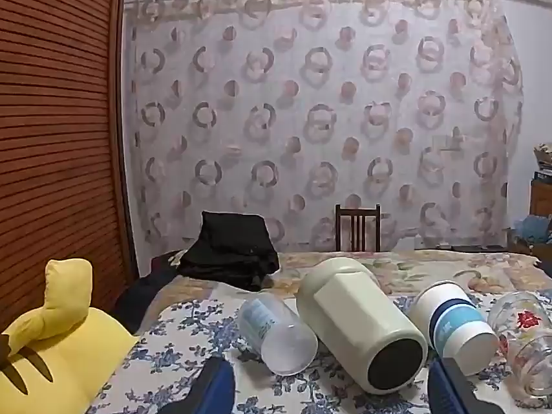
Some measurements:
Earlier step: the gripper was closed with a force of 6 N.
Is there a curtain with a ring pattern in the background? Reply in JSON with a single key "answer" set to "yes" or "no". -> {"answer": "yes"}
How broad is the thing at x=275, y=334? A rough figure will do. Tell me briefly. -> 5 centimeters, roughly.
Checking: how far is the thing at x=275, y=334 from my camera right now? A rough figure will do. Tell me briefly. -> I'd estimate 36 centimeters.
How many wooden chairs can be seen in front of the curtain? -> One chair
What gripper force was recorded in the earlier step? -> 6 N
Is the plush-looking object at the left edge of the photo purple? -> No, it's yellow.
